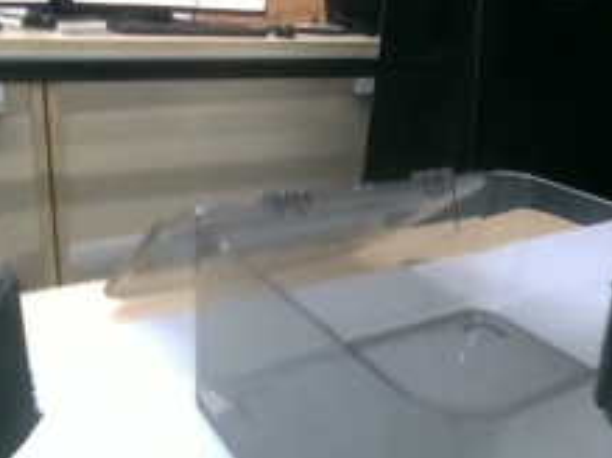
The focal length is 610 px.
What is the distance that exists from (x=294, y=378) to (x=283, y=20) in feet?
6.265

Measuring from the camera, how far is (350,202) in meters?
0.337

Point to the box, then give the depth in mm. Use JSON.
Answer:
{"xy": [440, 383], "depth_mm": 339}

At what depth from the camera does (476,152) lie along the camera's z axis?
1527 millimetres

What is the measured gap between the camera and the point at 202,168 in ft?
5.382

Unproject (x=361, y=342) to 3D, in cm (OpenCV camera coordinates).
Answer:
(3.3, 7.0, 37.4)

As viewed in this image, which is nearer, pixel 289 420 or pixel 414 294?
pixel 289 420

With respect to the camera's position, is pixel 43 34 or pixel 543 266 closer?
pixel 543 266

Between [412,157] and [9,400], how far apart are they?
151.6 cm

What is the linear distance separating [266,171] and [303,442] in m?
1.577

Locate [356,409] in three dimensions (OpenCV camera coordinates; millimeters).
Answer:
(15, 56, 186)

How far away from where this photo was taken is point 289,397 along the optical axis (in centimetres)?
21.8

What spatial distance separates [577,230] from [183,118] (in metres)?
1.305

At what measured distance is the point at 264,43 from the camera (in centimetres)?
159.3

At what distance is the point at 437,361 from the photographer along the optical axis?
361mm

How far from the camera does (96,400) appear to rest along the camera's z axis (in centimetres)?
29.2

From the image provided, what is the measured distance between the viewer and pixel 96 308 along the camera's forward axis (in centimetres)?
41.2

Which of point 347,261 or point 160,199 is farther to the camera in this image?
point 160,199
